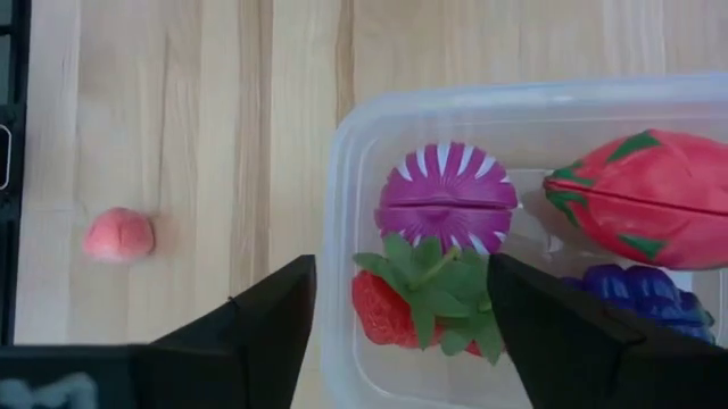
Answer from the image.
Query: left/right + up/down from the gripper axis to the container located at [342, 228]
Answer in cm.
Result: 2.2 centimeters left and 2.1 centimeters down.
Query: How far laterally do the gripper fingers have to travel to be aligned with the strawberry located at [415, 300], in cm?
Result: 0.7 centimeters right.
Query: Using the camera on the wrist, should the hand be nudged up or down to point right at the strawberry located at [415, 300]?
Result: Down.
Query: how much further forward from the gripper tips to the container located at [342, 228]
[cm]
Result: 7.6 centimeters.
